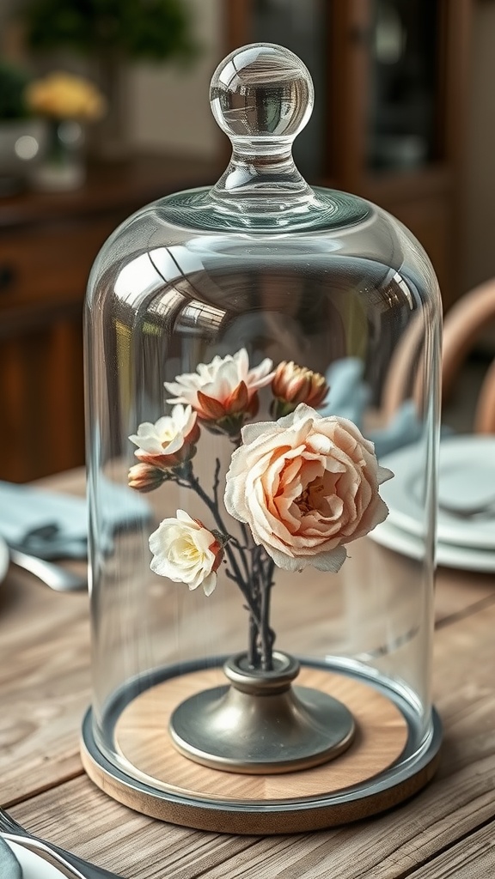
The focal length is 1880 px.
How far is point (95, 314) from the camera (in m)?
0.99
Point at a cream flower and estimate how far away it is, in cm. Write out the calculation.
Position in the image: (306, 487)
Opposite edges: (249, 425), (351, 539)
Size in pixels = sqrt((351 - 249)^2 + (539 - 425)^2) = 153 px
True size: about 7.3 cm
Depth = focal length * true size / size in pixels = 1880 * 7.3 / 153 = 89.7 cm
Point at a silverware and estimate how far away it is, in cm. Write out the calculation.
Position in the image: (48, 572)
Opposite edges: (9, 553), (86, 588)
Size in pixels = sqrt((86 - 9)^2 + (588 - 553)^2) = 85 px
True size: about 5.4 cm
Depth = focal length * true size / size in pixels = 1880 * 5.4 / 85 = 119.4 cm
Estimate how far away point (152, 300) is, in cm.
96.3
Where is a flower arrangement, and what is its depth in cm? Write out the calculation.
Position in the image: (263, 483)
Opposite edges: (240, 352), (271, 665)
Size in pixels = sqrt((271 - 240)^2 + (665 - 352)^2) = 315 px
True size: about 15.3 cm
Depth = focal length * true size / size in pixels = 1880 * 15.3 / 315 = 91.3 cm
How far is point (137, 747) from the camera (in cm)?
97.7
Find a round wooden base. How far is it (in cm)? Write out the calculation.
Position in the image: (259, 796)
Opposite edges: (84, 764), (433, 764)
Size in pixels = 433 - 84 = 349 px
True size: about 17.5 cm
Depth = focal length * true size / size in pixels = 1880 * 17.5 / 349 = 94.3 cm
